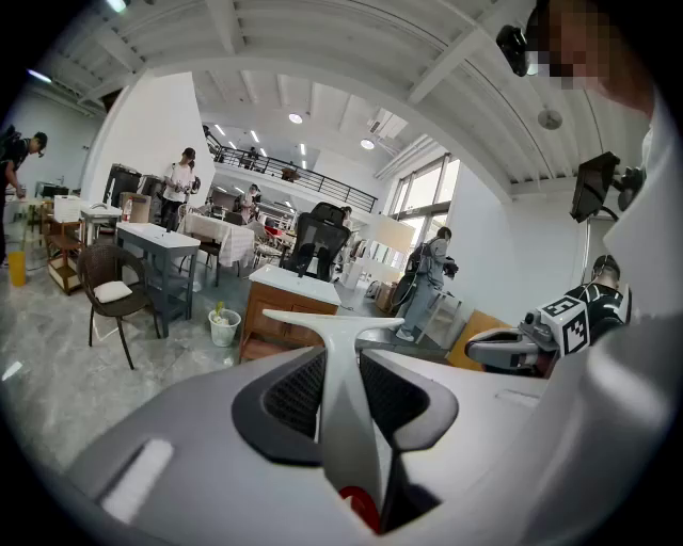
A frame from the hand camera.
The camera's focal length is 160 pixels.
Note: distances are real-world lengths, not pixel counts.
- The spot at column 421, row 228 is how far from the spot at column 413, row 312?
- about 3.10m
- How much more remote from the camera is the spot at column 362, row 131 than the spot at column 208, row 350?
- about 3.90m
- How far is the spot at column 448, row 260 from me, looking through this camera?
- about 1.80m
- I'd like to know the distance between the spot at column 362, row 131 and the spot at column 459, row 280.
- about 6.17m
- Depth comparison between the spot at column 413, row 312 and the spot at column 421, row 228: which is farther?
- the spot at column 421, row 228
